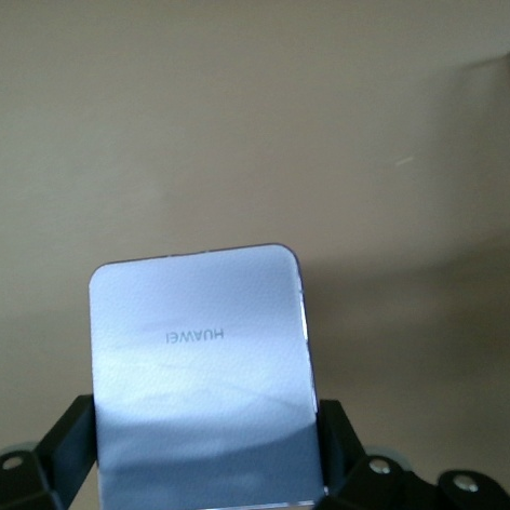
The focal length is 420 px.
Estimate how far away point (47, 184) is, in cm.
31.8
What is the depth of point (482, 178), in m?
0.330
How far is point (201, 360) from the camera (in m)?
0.149
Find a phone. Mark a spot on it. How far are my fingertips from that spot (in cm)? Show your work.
Where the fingertips would meet: at (212, 413), depth ≈ 16.4 cm
Phone: at (205, 397), depth ≈ 14.5 cm
Ahead = object depth − fingertip depth = 14.5 − 16.4 = -1.9 cm
Right of the fingertips ≈ -0.1 cm
Down from the fingertips ≈ -1.2 cm
Straight-line distance = √(ahead² + right² + down²) = √((-1.9)² + (-0.1)² + (-1.2)²) = 2.2 cm
